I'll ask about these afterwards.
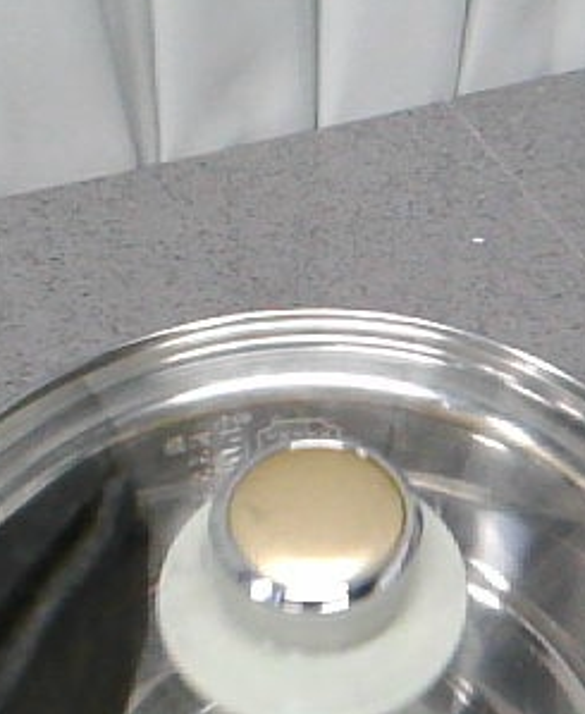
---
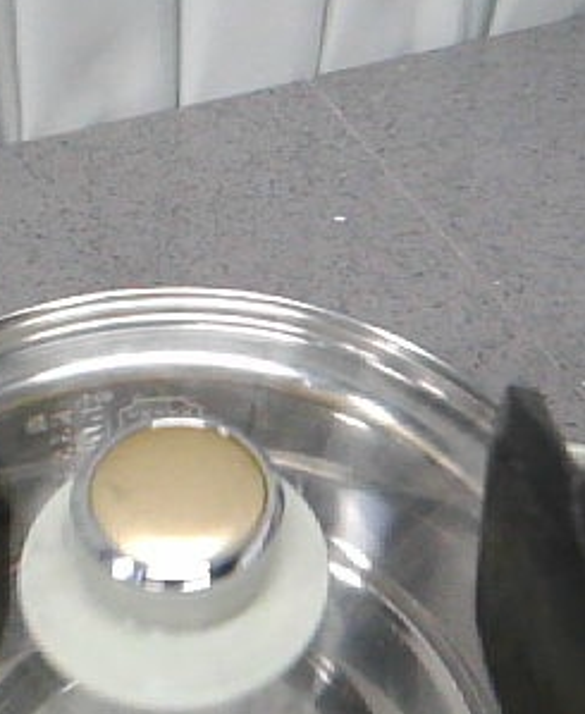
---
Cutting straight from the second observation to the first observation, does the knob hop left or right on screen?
Right.
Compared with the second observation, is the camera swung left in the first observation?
Yes.
